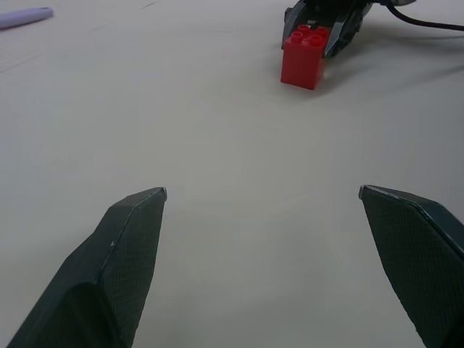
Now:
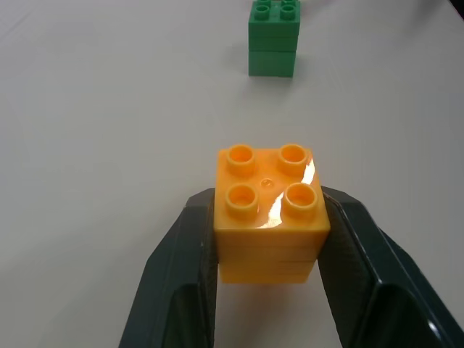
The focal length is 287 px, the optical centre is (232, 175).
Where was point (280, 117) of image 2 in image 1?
[249, 161]
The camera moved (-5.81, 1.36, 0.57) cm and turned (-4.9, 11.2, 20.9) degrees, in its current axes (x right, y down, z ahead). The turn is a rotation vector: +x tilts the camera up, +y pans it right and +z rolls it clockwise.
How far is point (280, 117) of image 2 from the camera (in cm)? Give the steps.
In image 1: (249, 161)
Lens distortion: small
Corrected for the turn = (249, 161) rotated by (4.9, -11.2, -20.9) degrees = (183, 141)
Disparity in x = 183 - 280 = -97 px
Pixels from centre = 183 - 232 = -49 px
Depth = (focal length * move right - pixels from centre * move ahead) / disparity = (287 * (-5.81) - (-49) * 0.57) / (-97) = (-1667.47 - (-27.93)) / (-97) = -1639.54 / (-97) = 16.9 cm
